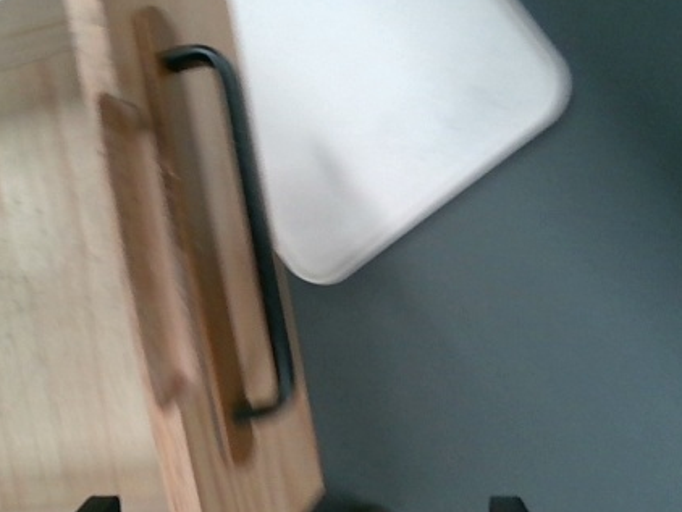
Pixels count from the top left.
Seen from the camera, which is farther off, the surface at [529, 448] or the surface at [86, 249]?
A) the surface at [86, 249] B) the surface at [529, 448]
B) the surface at [529, 448]
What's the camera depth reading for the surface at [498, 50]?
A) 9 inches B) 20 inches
B) 20 inches
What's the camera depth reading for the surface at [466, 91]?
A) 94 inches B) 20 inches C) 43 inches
B) 20 inches
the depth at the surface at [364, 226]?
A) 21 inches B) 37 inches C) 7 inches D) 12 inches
A) 21 inches
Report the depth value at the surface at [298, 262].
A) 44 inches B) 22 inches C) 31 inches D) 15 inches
B) 22 inches
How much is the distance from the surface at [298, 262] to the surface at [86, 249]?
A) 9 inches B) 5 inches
A) 9 inches
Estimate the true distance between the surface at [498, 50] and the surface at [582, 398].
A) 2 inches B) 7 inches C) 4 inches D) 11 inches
D) 11 inches
